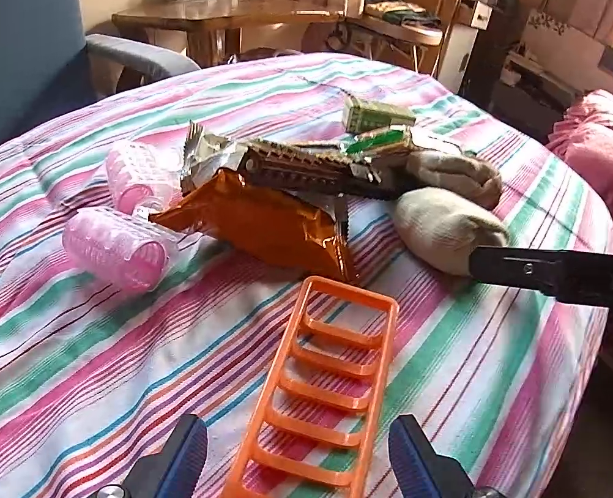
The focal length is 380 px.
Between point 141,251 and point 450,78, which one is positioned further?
point 450,78

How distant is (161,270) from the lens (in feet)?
0.649

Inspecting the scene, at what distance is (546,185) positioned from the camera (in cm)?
37.6

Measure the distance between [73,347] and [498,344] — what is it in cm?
23.6

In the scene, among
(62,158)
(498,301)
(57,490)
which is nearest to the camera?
(57,490)

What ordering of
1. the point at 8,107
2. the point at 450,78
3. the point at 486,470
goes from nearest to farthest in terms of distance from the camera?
the point at 486,470 < the point at 8,107 < the point at 450,78

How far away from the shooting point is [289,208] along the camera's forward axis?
0.201 m

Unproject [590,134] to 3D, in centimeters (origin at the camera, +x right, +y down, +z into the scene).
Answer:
(63.7, -29.9, 65.3)

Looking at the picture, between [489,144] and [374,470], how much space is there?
0.421 m

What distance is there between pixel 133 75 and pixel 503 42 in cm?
211.2

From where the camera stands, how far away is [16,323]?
0.167 meters

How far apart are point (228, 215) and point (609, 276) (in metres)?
0.180

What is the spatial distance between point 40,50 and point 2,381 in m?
0.854

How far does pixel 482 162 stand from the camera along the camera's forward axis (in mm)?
269

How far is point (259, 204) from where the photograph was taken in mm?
194

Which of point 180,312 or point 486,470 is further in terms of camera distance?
point 180,312

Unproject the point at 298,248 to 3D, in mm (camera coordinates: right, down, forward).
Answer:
(-4, -1, 212)

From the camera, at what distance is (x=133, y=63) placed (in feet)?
1.917

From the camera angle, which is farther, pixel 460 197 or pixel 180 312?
pixel 460 197

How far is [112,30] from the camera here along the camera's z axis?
964mm

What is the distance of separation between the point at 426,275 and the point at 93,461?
0.209 meters

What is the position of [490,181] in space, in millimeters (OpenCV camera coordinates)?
(139, -57, 260)

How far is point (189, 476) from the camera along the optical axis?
0.301 feet
